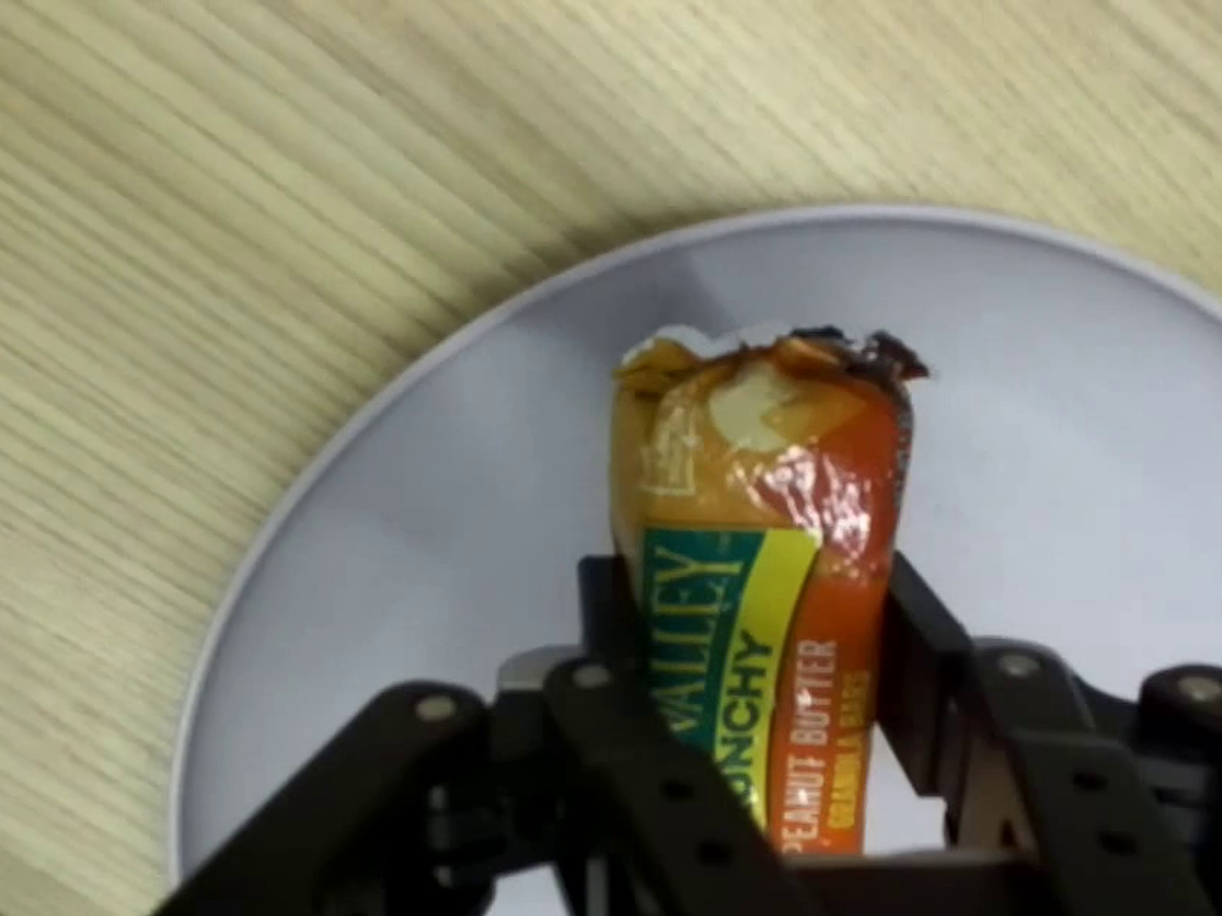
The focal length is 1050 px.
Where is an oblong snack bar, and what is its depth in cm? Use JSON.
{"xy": [756, 430], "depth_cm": 14.1}
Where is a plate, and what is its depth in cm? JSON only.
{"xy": [1154, 524], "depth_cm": 21.7}
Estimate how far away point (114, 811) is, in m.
0.226
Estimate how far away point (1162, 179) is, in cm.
20.0
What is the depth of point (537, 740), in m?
0.121
